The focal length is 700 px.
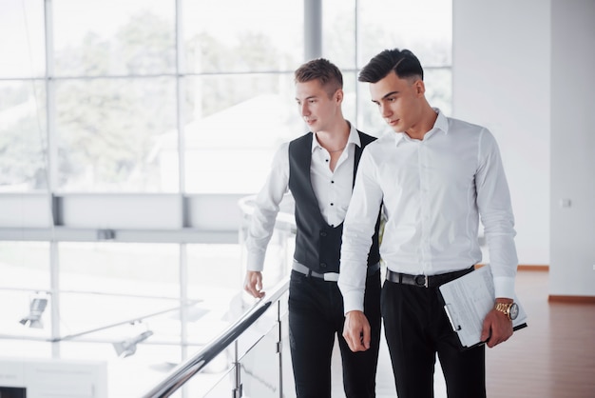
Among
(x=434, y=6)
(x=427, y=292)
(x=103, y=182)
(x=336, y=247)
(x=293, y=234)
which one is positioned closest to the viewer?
(x=427, y=292)

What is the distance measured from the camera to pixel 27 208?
11.6m

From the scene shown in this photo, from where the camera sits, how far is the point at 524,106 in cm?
907

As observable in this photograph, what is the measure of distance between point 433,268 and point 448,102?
817 centimetres

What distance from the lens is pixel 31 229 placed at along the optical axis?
11297 millimetres

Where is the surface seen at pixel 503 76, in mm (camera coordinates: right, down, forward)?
(2677, -1589, 9086)

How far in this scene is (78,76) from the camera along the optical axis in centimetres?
1117

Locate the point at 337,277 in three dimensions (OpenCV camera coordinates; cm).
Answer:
(13, 25, 224)

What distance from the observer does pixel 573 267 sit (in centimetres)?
689

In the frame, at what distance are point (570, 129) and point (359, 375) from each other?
205 inches

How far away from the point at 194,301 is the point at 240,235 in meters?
5.23

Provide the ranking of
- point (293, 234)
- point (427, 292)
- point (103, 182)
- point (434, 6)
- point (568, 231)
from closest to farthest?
point (427, 292) < point (293, 234) < point (568, 231) < point (434, 6) < point (103, 182)

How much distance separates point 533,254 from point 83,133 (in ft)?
23.8

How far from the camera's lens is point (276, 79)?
1052cm

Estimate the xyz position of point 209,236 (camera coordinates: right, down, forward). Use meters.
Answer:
(-1.38, 0.59, 10.97)

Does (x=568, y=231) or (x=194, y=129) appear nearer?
(x=568, y=231)

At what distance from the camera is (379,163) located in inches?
75.8

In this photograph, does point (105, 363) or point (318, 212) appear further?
point (105, 363)

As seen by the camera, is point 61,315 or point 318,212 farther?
point 61,315

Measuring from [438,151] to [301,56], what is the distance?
8.67 m

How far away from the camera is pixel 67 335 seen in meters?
11.8

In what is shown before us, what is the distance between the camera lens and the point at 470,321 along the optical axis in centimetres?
179

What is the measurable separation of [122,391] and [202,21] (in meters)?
6.35
